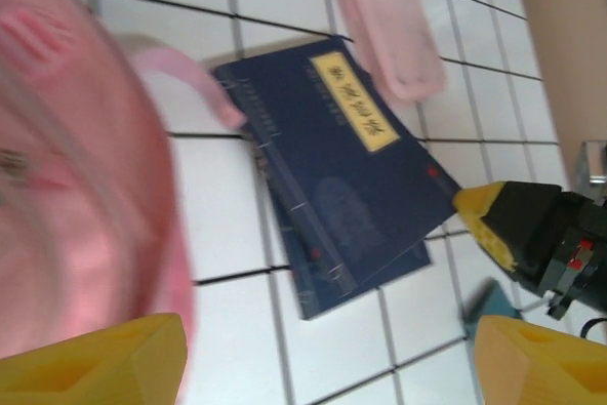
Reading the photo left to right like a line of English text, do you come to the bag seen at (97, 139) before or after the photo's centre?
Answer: Before
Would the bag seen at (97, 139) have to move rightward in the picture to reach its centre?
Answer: Yes
